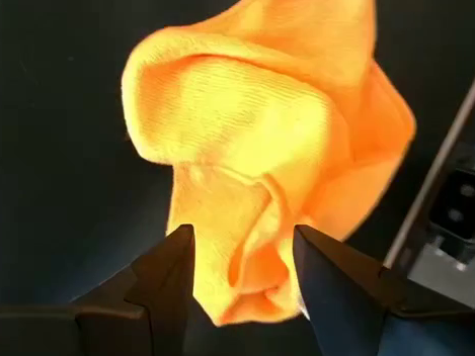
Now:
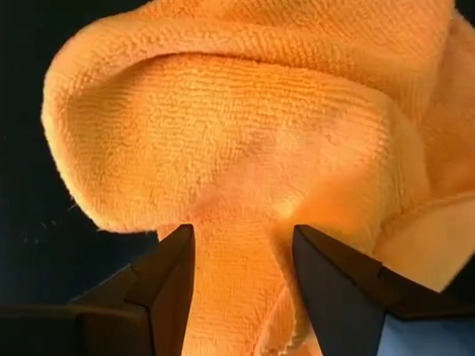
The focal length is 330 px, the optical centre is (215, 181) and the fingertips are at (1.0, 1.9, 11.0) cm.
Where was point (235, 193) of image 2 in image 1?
[232, 144]
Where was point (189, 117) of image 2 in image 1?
[214, 93]
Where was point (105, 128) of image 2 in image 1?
[160, 92]
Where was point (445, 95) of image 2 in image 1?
[361, 107]
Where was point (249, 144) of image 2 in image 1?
[245, 113]
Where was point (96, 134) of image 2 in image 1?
[154, 94]
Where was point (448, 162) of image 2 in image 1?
[360, 146]
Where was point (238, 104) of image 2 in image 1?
[243, 88]
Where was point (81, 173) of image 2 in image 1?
[138, 117]
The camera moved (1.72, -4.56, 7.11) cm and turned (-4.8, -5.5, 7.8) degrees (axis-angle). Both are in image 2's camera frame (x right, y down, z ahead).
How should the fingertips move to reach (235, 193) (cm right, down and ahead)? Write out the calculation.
Same point in image 1: (232, 144)
Lens distortion: small
Without the rotation = (232, 144) rotated by (4.8, 5.5, -7.8) degrees = (257, 111)
Disparity in y = 111 - 193 = -82 px
Pixels from centre = 111 - 181 = -70 px
Depth = (focal length × move down - pixels from centre × move ahead) / disparity = (330 × (-4.56) - (-70) × 7.11) / (-82) = (-1504.8 - (-497.7)) / (-82) = -1007.1 / (-82) = 12.3 cm
Right of the camera = (x - centre x) × depth / focal length = (235 - 215) × 12.3 / 330 = 0.7 cm
Down from the camera = (y - centre y) × depth / focal length = (193 - 181) × 12.3 / 330 = 0.4 cm
From the fingertips = (right, down, depth) - fingertips = (0.7, 0.4, 12.3) - (1.0, 1.9, 11.0) = (-0.3, -1.5, 1.3) cm
Would the fingertips close on that exact spot? no
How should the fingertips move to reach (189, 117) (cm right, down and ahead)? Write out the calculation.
Same point in image 1: (214, 93)
Lens distortion: small
Without the rotation = (214, 93) rotated by (4.8, 5.5, -7.8) degrees = (232, 61)
Disparity in y = 61 - 117 = -56 px
Pixels from centre = 61 - 181 = -120 px
Depth = (focal length × move down - pixels from centre × move ahead) / disparity = (330 × (-4.56) - (-120) × 7.11) / (-56) = (-1504.8 - (-853.2)) / (-56) = -651.6 / (-56) = 11.6 cm
Right of the camera = (x - centre x) × depth / focal length = (189 - 215) × 11.6 / 330 = -0.9 cm
Down from the camera = (y - centre y) × depth / focal length = (117 - 181) × 11.6 / 330 = -2.2 cm
From the fingertips = (right, down, depth) - fingertips = (-0.9, -2.2, 11.6) - (1.0, 1.9, 11.0) = (-1.9, -4.1, 0.6) cm
Would the fingertips close on that exact spot? no
